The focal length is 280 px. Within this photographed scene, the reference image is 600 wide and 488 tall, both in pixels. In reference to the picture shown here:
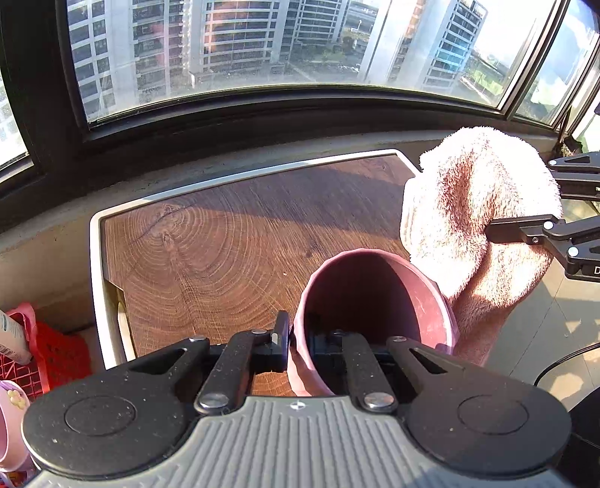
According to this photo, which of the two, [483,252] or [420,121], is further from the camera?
[420,121]

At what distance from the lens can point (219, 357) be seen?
87 mm

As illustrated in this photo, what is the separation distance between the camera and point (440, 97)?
1.612 ft

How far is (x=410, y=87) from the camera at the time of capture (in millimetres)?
459

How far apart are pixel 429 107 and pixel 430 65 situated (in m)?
0.095

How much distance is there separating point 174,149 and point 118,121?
0.271 ft

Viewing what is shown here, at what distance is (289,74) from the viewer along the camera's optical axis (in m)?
0.345

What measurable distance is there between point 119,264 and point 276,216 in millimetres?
151

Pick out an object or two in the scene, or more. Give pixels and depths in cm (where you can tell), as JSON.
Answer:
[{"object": "pink plastic cup", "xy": [374, 296], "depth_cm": 14.3}, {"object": "pink mug", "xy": [11, 423]}, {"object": "towel", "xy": [475, 211], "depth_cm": 15.0}, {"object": "wood-grain tray table", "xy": [225, 240], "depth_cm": 24.0}]

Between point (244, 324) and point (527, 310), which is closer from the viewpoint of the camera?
point (244, 324)

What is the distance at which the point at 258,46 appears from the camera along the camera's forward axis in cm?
28.8

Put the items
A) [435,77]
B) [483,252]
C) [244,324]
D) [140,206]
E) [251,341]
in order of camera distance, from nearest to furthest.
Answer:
[251,341] → [483,252] → [244,324] → [140,206] → [435,77]

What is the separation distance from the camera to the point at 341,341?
0.312ft

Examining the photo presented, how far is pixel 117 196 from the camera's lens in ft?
0.866

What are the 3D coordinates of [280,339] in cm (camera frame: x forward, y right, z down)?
(10.3, -0.6, 3.4)

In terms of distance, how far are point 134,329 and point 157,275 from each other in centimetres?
4.9

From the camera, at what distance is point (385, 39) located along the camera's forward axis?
1.153 feet

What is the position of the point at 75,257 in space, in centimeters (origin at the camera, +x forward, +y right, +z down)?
(26.8, -27.2, 0.9)
